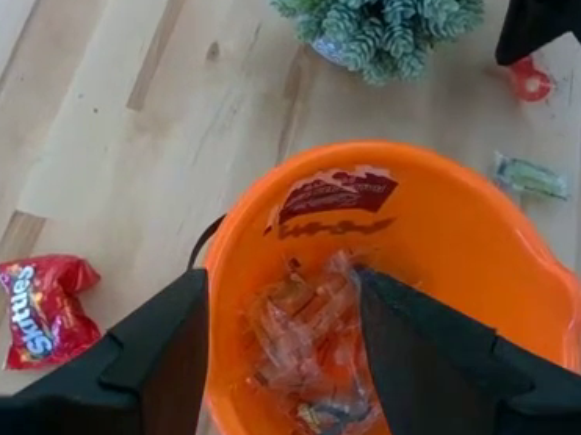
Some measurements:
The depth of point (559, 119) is 43.6 centimetres.
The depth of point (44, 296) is 28.9 centimetres.
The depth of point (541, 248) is 24.2 centimetres.
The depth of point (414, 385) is 8.3 centimetres.
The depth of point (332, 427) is 28.5 centimetres.
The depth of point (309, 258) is 32.8 centimetres.
